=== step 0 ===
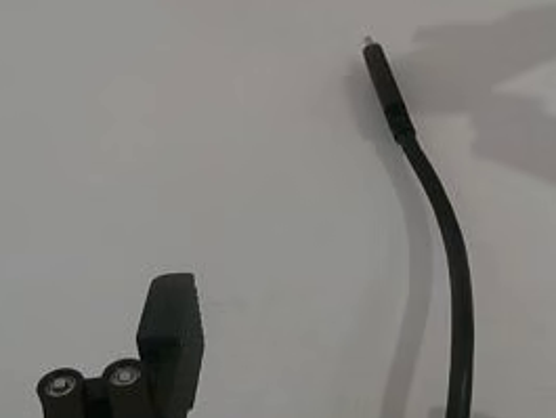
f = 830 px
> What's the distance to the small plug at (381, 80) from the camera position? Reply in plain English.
Depth: 28.2 centimeters.
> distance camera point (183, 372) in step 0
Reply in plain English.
The depth is 15.2 centimeters.
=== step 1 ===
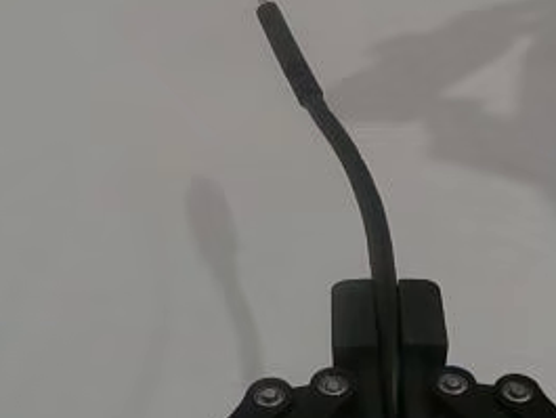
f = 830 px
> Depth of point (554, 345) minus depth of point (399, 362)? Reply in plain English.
Point (554, 345) sits 7.6 centimeters further back.
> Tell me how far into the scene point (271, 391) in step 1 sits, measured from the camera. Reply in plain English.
14.3 centimeters or so.
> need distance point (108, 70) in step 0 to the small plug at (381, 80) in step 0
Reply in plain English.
That's roughly 11.2 centimeters.
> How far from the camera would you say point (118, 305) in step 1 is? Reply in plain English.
Estimated at 28.0 centimeters.
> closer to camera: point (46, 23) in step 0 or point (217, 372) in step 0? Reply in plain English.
Point (217, 372) in step 0.
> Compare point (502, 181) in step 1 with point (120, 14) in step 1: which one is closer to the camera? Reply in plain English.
Going with point (502, 181) in step 1.
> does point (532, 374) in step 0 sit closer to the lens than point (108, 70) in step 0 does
yes
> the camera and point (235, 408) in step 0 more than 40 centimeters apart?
no
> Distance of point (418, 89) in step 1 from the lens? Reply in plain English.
29.4 centimeters, roughly.
